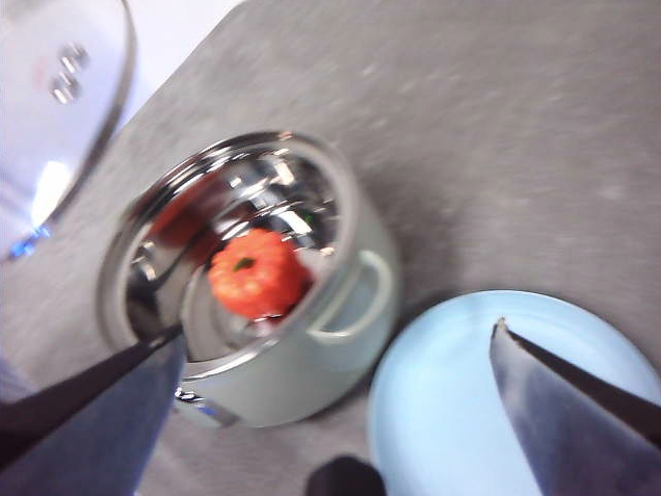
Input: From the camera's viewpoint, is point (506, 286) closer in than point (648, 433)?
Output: no
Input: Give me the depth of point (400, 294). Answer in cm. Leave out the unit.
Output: 40.4
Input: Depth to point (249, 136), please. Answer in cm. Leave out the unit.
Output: 42.3
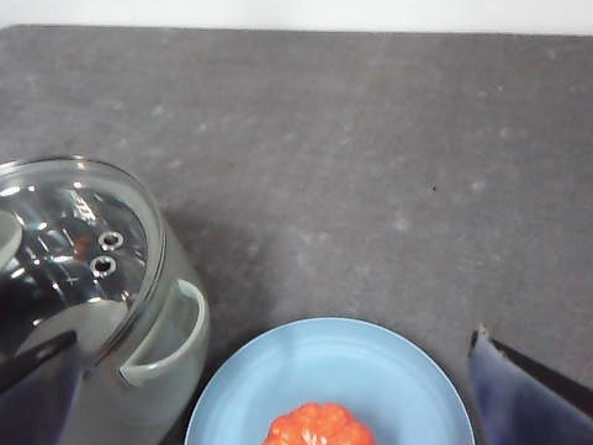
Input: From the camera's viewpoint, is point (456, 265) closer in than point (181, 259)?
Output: no
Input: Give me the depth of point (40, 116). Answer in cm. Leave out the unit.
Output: 75.1
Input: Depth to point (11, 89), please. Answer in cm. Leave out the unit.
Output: 81.3
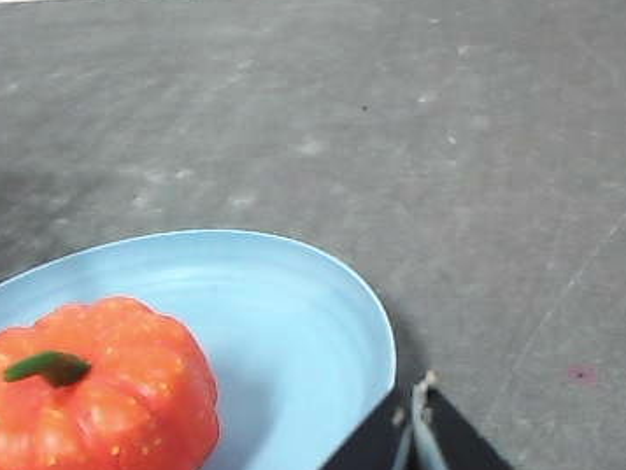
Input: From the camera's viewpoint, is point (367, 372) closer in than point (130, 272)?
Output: yes
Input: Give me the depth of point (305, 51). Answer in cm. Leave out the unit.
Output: 60.9
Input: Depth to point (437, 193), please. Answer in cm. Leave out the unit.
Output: 40.6
